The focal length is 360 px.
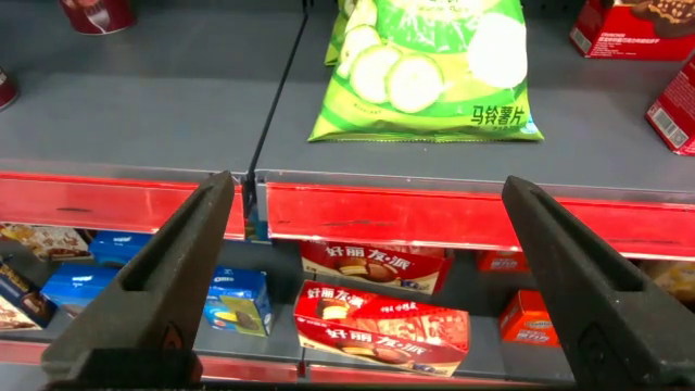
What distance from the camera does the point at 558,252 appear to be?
90 millimetres

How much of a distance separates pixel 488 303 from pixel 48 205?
0.624 meters

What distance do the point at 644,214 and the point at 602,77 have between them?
16.4cm

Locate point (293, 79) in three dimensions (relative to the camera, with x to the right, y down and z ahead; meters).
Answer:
(-0.049, -0.110, 0.341)

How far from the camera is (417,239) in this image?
10.06 inches

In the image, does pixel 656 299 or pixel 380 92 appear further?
pixel 380 92

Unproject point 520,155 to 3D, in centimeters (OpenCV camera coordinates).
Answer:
(13.1, -2.9, 26.4)

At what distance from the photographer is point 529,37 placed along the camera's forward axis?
0.395m

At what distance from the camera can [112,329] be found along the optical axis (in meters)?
0.066

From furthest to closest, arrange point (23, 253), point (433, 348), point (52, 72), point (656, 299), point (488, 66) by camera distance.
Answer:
point (23, 253) → point (433, 348) → point (52, 72) → point (488, 66) → point (656, 299)

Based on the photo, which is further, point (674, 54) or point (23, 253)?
point (23, 253)

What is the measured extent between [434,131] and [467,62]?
52 millimetres

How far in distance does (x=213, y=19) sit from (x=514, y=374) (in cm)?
66.5

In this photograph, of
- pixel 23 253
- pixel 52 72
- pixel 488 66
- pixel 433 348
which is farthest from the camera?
pixel 23 253

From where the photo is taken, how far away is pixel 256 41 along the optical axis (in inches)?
15.47

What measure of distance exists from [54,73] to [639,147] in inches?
20.55

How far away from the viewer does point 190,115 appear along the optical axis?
11.91 inches

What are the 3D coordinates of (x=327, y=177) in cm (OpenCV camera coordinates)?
(-1.3, -1.2, 25.2)

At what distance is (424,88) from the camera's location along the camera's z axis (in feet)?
0.800

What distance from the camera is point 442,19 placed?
0.234 metres

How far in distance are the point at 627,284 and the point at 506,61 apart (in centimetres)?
20.1

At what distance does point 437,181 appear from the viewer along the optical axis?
249 millimetres

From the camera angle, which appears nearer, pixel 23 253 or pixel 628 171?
pixel 628 171
